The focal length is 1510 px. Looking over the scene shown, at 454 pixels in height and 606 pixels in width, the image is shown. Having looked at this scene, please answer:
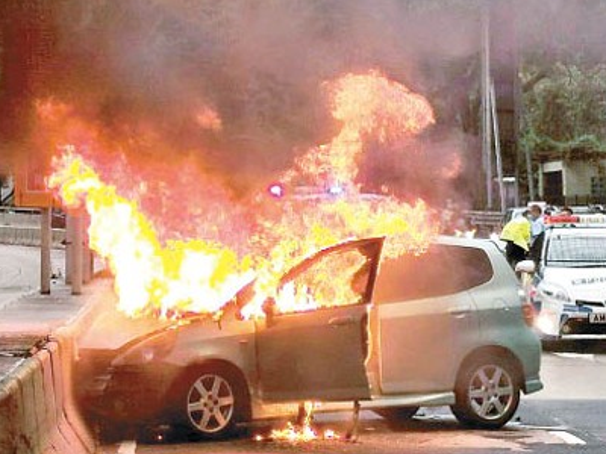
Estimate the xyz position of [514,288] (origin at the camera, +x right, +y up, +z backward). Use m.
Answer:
(1.65, -0.48, -11.85)

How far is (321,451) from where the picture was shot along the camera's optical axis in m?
10.6

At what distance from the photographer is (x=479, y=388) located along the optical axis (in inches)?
454

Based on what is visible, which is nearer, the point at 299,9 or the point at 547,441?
the point at 547,441

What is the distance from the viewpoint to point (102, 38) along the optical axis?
44.5 ft

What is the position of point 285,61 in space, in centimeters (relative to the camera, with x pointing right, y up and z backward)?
(-17, 165, -1506)

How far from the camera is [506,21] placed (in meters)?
37.4

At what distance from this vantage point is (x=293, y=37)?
1510 cm

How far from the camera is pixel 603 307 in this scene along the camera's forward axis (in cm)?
1722

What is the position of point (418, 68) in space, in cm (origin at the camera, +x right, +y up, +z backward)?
(164, 224, -2137)

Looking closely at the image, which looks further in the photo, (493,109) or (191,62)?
(493,109)

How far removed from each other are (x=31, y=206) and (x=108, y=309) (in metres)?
2.61

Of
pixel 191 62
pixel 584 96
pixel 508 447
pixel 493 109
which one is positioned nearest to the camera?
pixel 508 447

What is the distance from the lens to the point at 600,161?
234 feet

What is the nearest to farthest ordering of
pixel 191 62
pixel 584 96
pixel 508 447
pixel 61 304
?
pixel 508 447 < pixel 191 62 < pixel 61 304 < pixel 584 96

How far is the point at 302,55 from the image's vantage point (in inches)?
595

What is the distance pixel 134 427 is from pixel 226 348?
1.01 meters

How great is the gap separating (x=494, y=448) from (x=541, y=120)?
201ft

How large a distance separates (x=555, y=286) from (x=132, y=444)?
26.2ft

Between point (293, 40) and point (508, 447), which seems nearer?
point (508, 447)

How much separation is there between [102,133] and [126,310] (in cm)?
190

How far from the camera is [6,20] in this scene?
12.6 metres

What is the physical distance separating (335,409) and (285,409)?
1.19 ft
